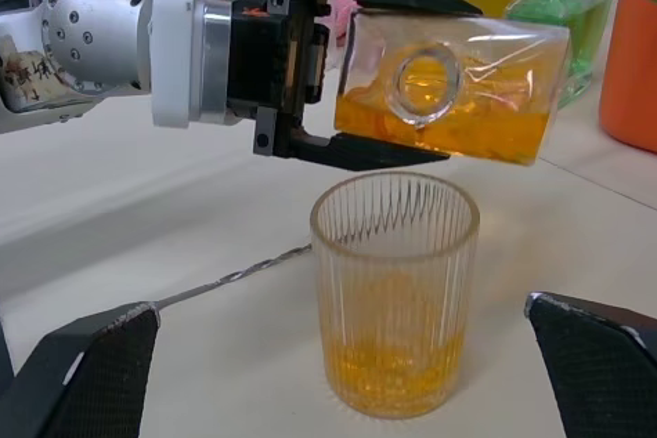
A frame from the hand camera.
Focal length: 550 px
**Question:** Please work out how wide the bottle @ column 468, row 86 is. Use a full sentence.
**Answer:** The bottle @ column 468, row 86 has a width of 5.4 centimetres.

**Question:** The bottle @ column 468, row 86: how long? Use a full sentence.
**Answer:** The longest visible dimension of the bottle @ column 468, row 86 is 8.8 centimetres.

